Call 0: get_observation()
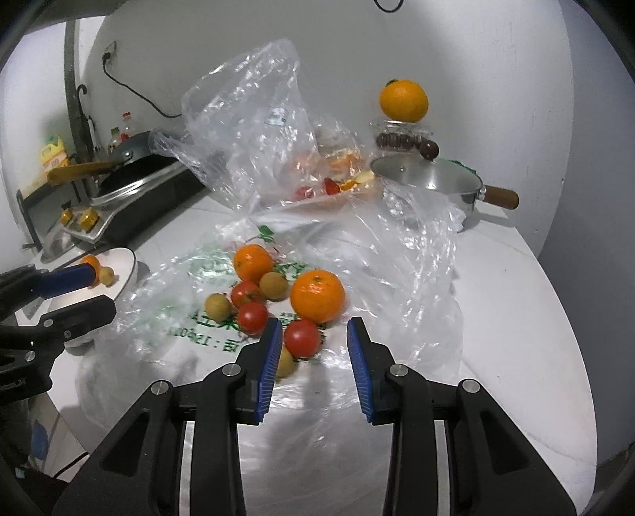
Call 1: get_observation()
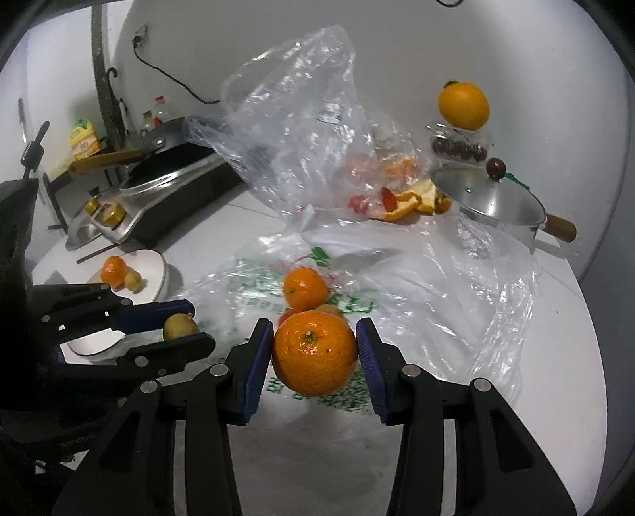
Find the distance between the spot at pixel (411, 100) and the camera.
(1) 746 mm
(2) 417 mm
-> (2)
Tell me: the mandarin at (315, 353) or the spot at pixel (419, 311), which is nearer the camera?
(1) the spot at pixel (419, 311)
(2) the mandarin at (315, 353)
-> (2)
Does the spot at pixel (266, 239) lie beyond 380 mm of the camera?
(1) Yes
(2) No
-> (2)
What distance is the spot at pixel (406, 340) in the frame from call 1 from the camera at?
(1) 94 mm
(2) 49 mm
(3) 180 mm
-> (3)
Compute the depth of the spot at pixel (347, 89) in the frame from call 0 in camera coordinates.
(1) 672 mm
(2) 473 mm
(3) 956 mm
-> (2)
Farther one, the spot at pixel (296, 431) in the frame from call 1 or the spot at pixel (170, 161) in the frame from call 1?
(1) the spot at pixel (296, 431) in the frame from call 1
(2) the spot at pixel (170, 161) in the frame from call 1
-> (2)
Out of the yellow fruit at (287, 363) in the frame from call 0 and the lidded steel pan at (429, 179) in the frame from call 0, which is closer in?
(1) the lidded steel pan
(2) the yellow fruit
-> (2)
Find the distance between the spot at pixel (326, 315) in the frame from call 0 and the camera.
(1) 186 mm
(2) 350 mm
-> (1)
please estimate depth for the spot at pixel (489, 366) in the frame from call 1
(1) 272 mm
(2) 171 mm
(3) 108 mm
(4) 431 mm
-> (3)
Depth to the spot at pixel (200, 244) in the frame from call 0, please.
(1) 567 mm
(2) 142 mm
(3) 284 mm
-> (3)
